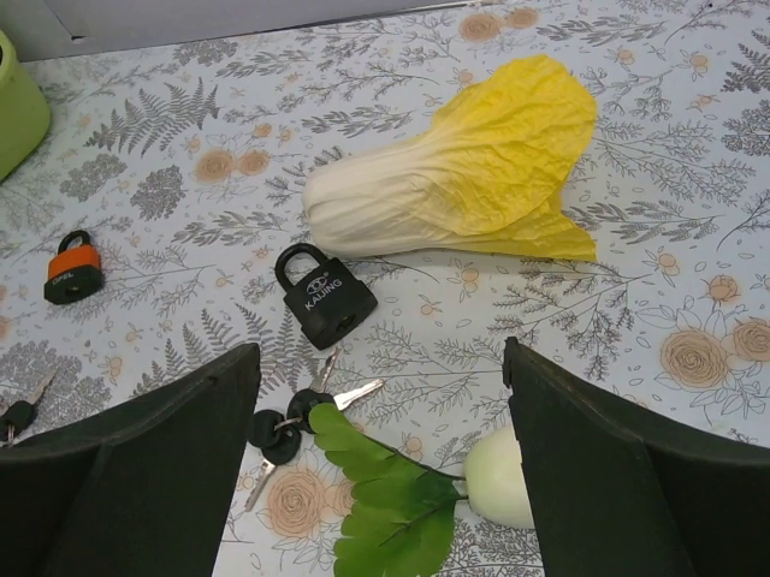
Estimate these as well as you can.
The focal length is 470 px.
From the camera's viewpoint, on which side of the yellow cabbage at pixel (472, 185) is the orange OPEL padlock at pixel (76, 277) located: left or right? left
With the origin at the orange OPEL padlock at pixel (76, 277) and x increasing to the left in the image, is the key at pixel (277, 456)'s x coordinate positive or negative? negative
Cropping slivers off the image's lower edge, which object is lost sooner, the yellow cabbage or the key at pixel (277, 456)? the key
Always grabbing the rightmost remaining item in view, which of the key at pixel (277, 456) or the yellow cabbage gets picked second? the key
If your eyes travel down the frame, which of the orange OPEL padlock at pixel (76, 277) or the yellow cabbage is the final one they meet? the orange OPEL padlock
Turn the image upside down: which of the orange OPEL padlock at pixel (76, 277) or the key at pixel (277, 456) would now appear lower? the orange OPEL padlock
